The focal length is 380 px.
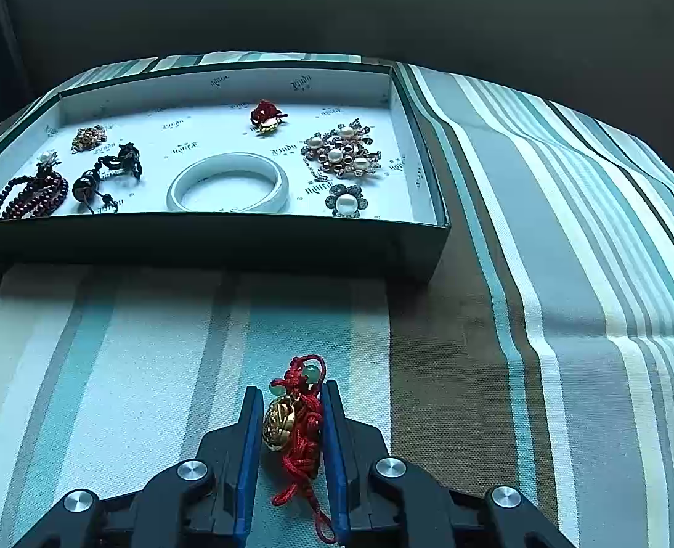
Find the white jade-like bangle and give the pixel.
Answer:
(229, 185)

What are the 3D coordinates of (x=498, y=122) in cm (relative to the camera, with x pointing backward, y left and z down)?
(-35.4, -17.4, -16.1)

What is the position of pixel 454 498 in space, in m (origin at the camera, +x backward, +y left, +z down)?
(-0.072, -0.028, 0.049)

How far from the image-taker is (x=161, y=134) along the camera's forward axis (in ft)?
0.866

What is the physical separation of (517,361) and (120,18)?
920 mm

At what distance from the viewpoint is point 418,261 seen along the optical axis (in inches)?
6.48

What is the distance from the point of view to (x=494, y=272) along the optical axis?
18.4cm

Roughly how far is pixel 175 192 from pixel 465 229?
0.541 feet

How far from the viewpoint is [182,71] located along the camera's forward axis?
11.25 inches

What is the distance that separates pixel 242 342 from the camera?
14.9 cm

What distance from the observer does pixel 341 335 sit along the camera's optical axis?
15.5 cm

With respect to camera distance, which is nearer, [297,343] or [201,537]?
[201,537]

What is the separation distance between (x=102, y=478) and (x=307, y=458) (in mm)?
79

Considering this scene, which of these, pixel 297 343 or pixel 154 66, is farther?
pixel 154 66

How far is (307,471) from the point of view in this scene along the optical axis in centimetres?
10.6

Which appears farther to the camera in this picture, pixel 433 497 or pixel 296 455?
pixel 296 455

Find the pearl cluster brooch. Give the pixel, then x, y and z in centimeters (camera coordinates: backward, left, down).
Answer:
[343, 153], at (-22.8, -0.5, -7.5)

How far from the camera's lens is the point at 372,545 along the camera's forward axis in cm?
6.3

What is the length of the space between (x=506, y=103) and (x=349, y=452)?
461 mm
